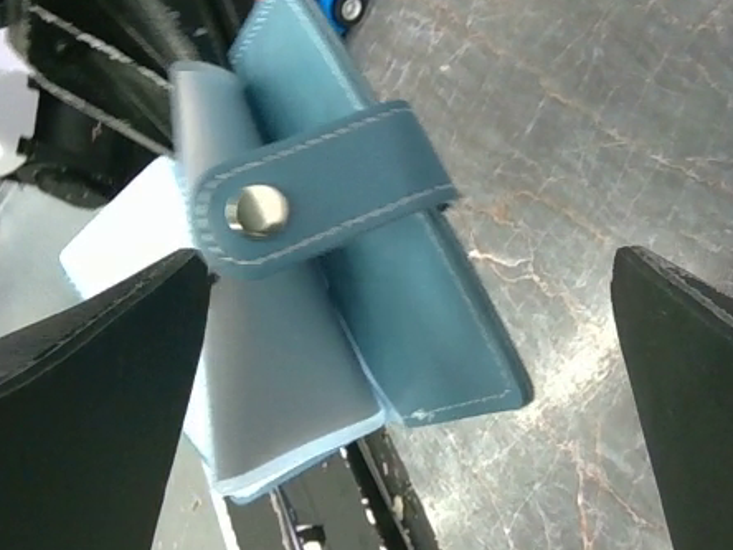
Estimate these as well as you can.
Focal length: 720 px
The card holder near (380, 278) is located 0.7 cm from the end effector's fingertips.
